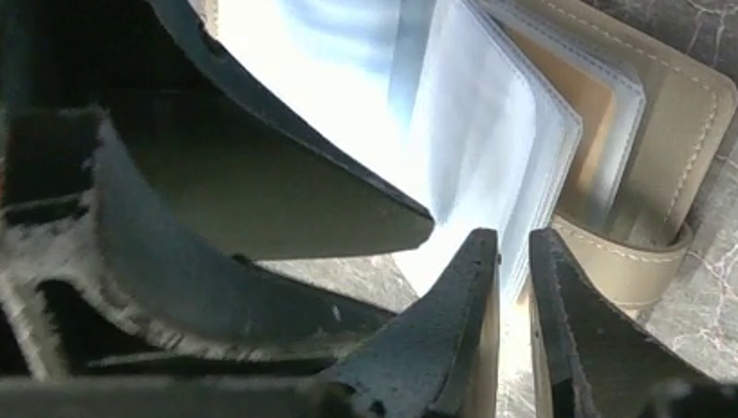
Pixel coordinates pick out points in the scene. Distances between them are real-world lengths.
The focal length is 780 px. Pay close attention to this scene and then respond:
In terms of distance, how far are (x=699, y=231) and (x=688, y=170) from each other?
0.062 ft

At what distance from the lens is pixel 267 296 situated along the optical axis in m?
0.144

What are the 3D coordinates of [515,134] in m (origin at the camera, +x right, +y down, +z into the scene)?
(0.033, -0.017, 0.172)

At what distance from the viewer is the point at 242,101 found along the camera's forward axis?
0.541 feet

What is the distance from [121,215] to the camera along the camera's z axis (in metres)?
0.109

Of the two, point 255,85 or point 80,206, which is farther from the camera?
point 255,85

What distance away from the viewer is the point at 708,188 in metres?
0.173

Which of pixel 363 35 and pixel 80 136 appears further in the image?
pixel 363 35

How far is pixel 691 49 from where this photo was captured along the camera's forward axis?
0.526ft

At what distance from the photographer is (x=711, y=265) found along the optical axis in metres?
0.183

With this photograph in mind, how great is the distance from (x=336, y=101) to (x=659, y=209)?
101 millimetres

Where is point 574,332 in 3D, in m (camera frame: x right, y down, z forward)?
(0.025, 0.015, 0.091)

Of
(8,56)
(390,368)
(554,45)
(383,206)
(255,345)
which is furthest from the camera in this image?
(383,206)

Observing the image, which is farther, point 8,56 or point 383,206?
point 383,206

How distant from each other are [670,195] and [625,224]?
0.014m

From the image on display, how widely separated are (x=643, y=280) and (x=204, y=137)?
10.6 cm

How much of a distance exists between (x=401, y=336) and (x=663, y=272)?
112 mm

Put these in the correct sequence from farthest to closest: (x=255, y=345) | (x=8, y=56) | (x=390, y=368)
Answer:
(x=255, y=345) → (x=8, y=56) → (x=390, y=368)

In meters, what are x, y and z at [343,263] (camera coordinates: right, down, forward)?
(-0.008, 0.021, 0.307)

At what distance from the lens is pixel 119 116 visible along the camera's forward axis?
0.161 metres

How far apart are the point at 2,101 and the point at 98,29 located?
0.114 feet

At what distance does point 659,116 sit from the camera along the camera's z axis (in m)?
0.166

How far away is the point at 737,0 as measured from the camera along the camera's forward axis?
14.7 cm
